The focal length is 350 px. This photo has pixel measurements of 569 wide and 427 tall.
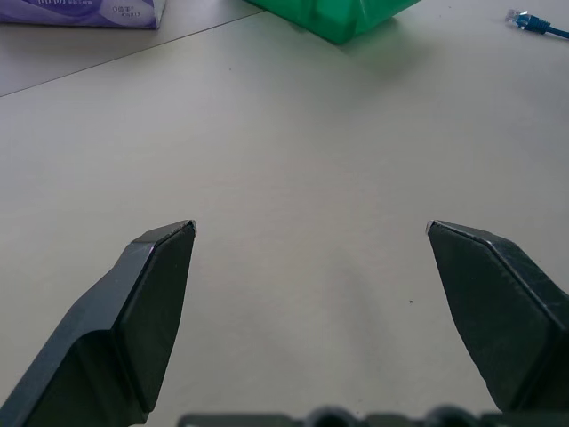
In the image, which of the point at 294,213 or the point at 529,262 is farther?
the point at 294,213

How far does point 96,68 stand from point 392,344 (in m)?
0.245

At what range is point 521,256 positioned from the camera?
2.87 inches

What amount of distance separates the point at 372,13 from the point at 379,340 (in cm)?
24.1

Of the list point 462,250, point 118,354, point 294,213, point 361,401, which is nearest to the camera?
point 118,354

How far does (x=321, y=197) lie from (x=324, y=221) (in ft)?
0.054

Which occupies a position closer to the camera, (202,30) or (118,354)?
(118,354)

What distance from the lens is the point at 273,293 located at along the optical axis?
0.144 meters

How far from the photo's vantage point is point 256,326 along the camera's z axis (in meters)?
0.133

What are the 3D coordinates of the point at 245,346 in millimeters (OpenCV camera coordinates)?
(-14, 48, 126)

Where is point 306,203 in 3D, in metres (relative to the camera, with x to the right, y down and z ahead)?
(0.011, -0.006, 0.179)

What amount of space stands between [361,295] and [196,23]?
0.257 m

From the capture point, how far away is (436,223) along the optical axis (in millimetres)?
99

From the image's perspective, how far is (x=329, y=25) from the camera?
27.7 centimetres

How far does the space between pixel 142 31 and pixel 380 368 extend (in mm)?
285

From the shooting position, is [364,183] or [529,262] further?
[364,183]

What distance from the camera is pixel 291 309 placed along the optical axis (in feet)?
0.463

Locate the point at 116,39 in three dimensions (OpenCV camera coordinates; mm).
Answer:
(-126, -131, 259)

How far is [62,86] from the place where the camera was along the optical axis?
21.8 centimetres

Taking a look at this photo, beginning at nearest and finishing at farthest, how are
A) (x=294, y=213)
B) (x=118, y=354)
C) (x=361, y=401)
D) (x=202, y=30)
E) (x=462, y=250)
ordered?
(x=118, y=354) → (x=462, y=250) → (x=361, y=401) → (x=294, y=213) → (x=202, y=30)

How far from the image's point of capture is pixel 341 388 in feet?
0.408

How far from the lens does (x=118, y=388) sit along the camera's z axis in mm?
64

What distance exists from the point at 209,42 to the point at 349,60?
0.110 m
